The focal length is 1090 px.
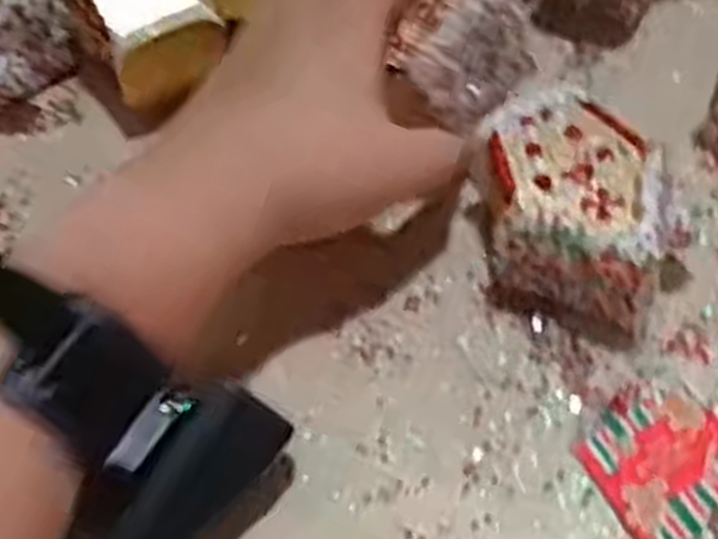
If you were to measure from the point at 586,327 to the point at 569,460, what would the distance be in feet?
0.17

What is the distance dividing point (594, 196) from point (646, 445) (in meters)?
0.09

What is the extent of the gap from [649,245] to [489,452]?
86 mm

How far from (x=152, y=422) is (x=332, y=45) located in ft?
0.46

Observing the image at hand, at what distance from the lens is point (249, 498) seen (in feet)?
1.18

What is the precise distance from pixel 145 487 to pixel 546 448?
0.13m

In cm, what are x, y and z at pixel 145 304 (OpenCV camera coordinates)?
(-6.2, 1.0, 32.6)

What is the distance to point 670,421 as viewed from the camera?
1.154 feet

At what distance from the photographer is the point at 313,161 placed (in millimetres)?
350

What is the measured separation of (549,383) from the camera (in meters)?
0.37

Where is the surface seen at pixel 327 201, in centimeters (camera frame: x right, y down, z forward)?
(-1.0, -2.2, 35.4)

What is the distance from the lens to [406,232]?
42.1 cm

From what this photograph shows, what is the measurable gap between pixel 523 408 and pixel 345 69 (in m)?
0.13

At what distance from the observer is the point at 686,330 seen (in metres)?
0.38

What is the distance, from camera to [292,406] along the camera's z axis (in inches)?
14.87

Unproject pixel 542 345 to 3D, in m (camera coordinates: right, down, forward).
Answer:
(0.065, 0.027, 0.381)

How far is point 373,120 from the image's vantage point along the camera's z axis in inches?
14.20

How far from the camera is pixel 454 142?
374 mm
